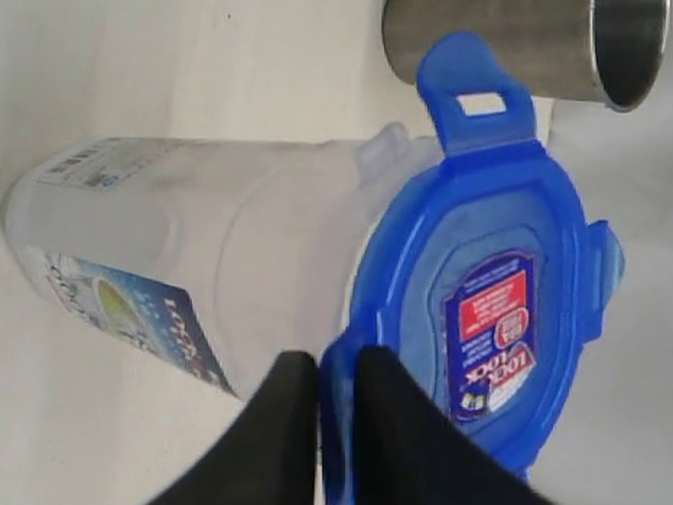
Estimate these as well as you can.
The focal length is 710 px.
So how far away from us is the blue lid at (484,309) in this picture?
A: 4.5 cm B: 8.5 cm C: 16.3 cm
C
The surface at (618,48) closer than the surface at (67,436)?
A: Yes B: No
B
What distance is the surface at (670,269) from the camera at?
A: 92.5 cm B: 51.7 cm
B
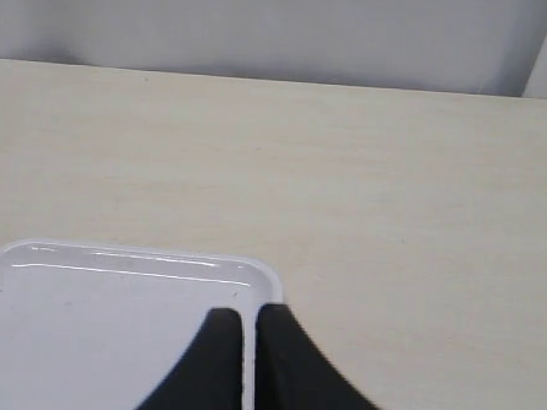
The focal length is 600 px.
So how far away from us is the tray at (58,357) in this picture?
A: 35.1 cm B: 134.3 cm C: 68.7 cm
A
The surface at (317,373) closer than the surface at (546,291)?
A: Yes B: No
A
What distance is the surface at (435,264) from the camera at?
A: 75.9 cm B: 125.9 cm C: 45.8 cm D: 27.6 cm
C
